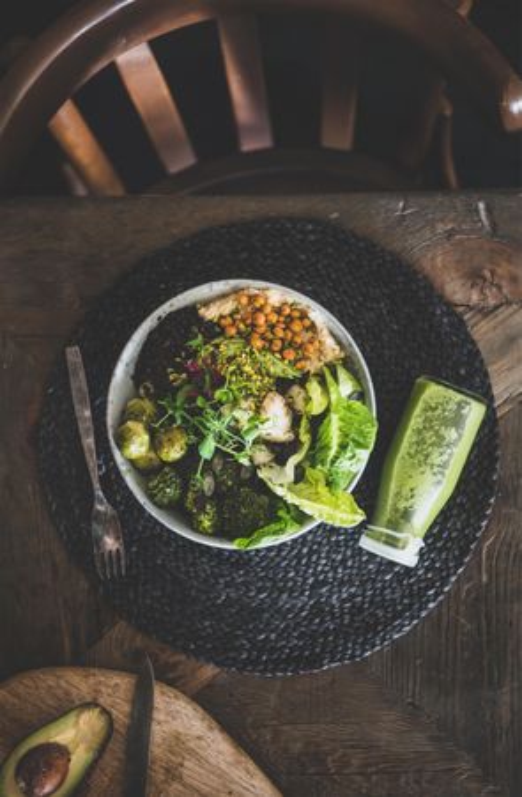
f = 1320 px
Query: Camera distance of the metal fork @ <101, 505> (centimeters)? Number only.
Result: 109.5
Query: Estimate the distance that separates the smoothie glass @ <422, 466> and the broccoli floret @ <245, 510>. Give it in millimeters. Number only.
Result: 148
